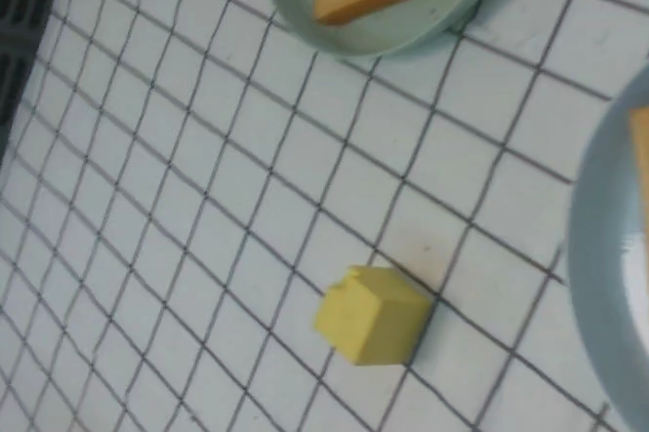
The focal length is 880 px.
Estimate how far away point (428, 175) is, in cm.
43.7
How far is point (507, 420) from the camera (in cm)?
39.1
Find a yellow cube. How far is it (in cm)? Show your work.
Pixel: (372, 313)
Edge pixels: (334, 285), (413, 350)
Size in pixels = sqrt((413 - 334)^2 + (350 - 285)^2) = 102 px
Real size: about 5.0 cm
Distance = focal length * real size / size in pixels = 880 * 5.0 / 102 = 43.1 cm
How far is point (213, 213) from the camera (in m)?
0.55
